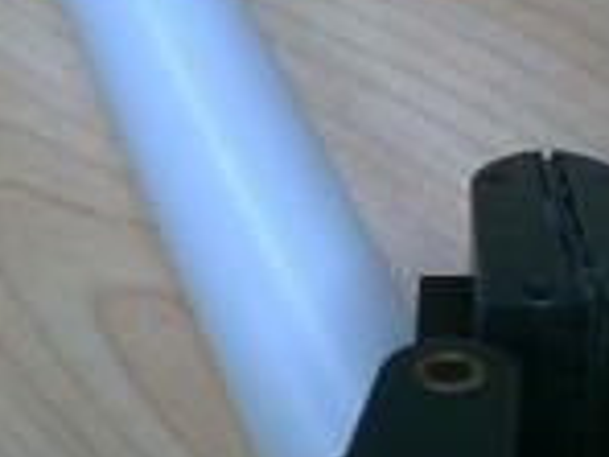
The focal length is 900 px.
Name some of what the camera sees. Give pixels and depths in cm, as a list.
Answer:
- toothbrush [187,117]: 13.2 cm

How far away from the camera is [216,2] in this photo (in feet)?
0.456

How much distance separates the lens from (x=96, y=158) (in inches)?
5.83

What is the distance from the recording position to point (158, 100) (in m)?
0.134

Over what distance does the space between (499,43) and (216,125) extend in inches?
1.88

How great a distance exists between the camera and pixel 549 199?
0.093 metres

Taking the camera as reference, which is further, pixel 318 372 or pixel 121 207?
pixel 121 207

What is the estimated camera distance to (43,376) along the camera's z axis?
0.139m

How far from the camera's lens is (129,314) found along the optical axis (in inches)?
5.48

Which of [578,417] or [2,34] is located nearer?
[578,417]

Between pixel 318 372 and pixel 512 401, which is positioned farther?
pixel 318 372

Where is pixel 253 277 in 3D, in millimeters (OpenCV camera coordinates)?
(-6, 6, 124)

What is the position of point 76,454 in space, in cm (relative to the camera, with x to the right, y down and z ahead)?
(-3.1, 3.1, 13.4)

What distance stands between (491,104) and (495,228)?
5.6 cm

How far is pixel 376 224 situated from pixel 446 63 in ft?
0.096

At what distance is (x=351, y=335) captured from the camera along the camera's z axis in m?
0.097

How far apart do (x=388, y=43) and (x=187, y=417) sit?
0.065 m

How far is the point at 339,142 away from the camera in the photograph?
0.465ft
